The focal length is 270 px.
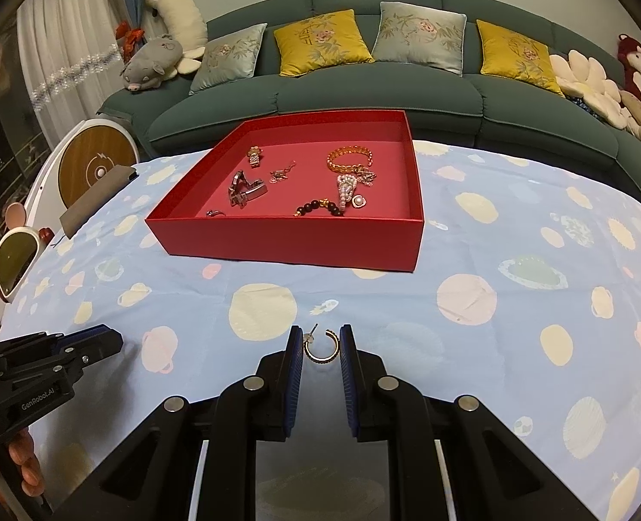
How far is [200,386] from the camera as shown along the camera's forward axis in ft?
0.499

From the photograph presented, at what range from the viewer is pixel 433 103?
26.41 inches

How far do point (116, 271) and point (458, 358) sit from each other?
13.75 inches

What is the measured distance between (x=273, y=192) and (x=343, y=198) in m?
0.090

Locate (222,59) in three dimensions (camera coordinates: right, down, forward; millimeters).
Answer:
(-498, -1034, 997)

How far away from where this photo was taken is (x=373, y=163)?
0.303 meters

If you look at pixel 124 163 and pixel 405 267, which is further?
pixel 124 163

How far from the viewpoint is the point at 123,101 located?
86.5 cm

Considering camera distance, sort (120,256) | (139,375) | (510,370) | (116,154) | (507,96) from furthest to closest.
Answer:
(116,154) > (507,96) > (120,256) > (139,375) > (510,370)

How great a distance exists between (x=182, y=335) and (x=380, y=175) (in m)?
0.255

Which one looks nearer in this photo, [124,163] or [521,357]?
[521,357]

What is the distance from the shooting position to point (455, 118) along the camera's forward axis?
0.682 m

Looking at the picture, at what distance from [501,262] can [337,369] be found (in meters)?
0.157

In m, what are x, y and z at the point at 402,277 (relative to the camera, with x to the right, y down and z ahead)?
(0.061, 0.012, 0.190)

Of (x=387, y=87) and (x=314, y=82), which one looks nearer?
(x=387, y=87)

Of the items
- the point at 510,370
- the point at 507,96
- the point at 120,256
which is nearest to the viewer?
the point at 510,370

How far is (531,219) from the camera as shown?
0.209 meters

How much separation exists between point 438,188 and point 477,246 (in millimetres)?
89

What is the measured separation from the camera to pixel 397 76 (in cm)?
73.1

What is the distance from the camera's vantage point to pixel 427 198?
0.810 feet

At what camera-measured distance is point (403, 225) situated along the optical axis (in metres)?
0.158

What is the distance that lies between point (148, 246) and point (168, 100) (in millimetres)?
1282

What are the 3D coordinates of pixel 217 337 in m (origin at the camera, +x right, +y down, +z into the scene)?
(-0.075, 0.056, 0.177)
